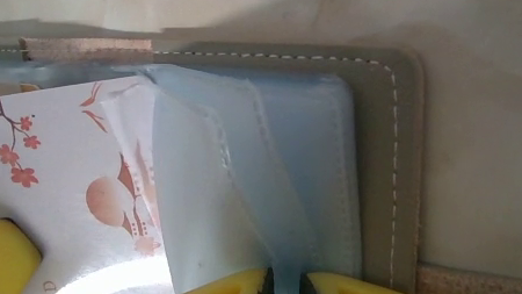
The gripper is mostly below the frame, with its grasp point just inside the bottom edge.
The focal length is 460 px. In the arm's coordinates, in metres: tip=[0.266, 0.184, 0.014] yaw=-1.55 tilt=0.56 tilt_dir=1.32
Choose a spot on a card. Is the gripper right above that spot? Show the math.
Card: at (41, 159)
Where the gripper would land: (294, 289)
Gap right in the image: about -0.062 m
Gap up in the image: about 0.020 m
Image right, in the arm's axes = (cos(yaw), sin(yaw)) = (cos(-1.55), sin(-1.55)) = (0.021, -1.000)
Image up, in the arm's axes = (-sin(yaw), cos(yaw)) = (1.000, 0.021)
Move = gap right * image right + gap up * image up = -0.062 * (0.021, -1.000) + 0.020 * (1.000, 0.021) = (0.019, 0.062) m
Goal = tip + move = (0.266, 0.184) + (0.019, 0.062) = (0.285, 0.246) m
Length of the move = sqrt(0.019^2 + 0.062^2) = 0.065 m
Lined up (within 0.02 m)? 0.065 >= 0.02, so no
